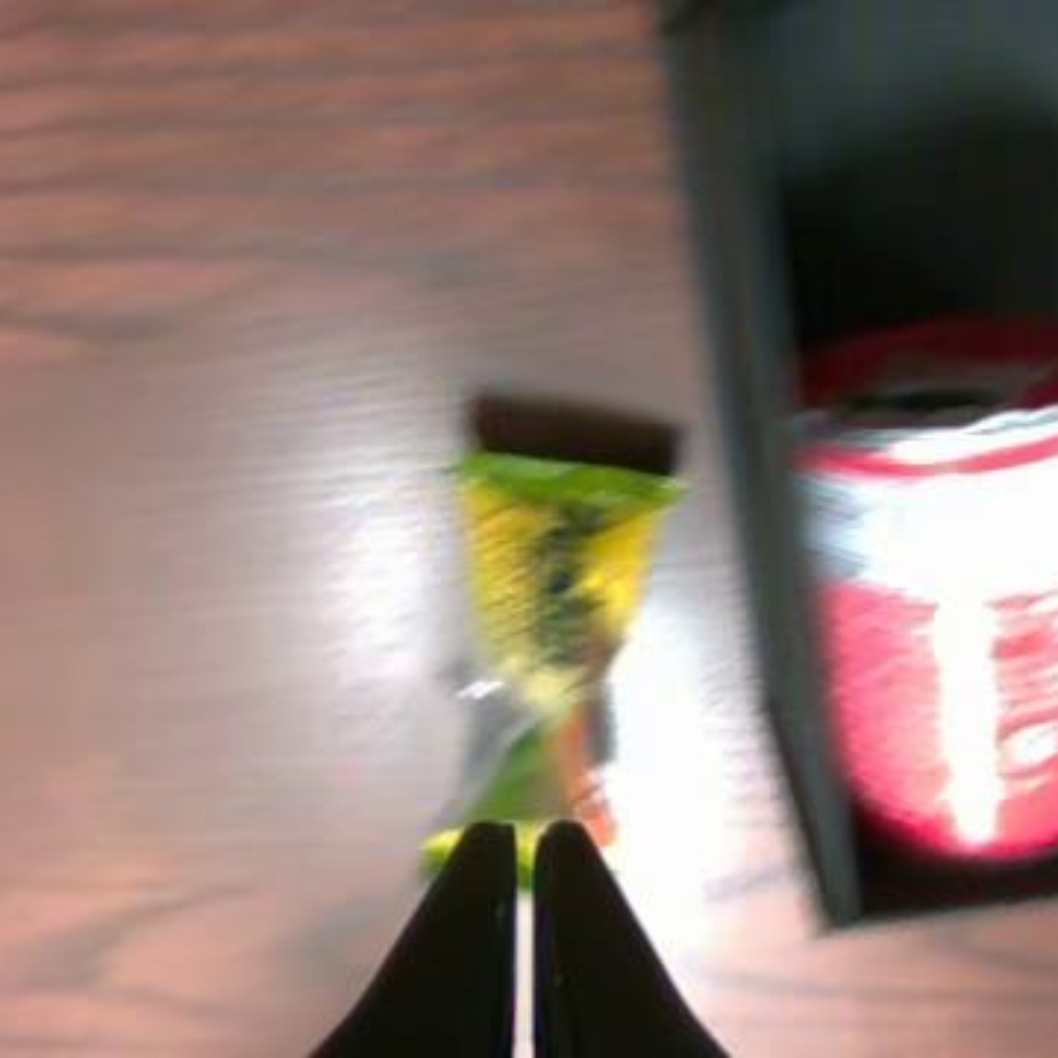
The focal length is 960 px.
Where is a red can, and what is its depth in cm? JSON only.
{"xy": [971, 415], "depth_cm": 16.5}
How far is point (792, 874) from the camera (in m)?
0.297
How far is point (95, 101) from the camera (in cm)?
21.3
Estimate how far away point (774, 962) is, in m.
0.314
